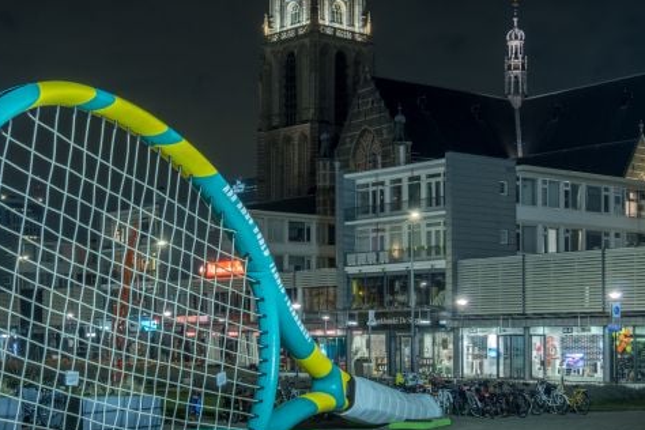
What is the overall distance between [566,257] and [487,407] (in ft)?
84.5

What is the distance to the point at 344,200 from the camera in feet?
241

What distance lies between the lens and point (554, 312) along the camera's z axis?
2229 inches

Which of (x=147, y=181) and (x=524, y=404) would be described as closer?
(x=147, y=181)

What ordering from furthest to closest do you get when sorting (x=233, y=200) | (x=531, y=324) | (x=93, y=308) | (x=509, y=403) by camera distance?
(x=531, y=324) > (x=509, y=403) > (x=233, y=200) > (x=93, y=308)

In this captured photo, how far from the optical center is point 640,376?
2070 inches

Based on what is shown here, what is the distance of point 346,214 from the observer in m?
73.0

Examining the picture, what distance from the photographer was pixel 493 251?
218 feet

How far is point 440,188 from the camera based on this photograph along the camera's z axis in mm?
66863

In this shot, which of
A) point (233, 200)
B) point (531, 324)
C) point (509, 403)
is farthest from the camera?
point (531, 324)

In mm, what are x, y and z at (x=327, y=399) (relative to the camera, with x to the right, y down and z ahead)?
(85, 3325, 23654)

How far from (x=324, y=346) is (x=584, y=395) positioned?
3817cm

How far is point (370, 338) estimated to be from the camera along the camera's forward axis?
220 ft

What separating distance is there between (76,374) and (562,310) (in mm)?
39179

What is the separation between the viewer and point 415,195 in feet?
223

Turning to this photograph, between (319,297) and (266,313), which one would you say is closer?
(266,313)

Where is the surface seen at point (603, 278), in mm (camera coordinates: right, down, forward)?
(11756, 2643, 54949)

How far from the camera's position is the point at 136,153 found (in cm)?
2049

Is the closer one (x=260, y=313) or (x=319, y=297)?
(x=260, y=313)

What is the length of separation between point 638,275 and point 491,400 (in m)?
23.4

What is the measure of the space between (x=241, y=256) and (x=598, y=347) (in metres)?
34.4

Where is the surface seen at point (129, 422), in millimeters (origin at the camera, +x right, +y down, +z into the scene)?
(-3578, 3855, 24303)

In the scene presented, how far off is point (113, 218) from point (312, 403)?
17.5 ft
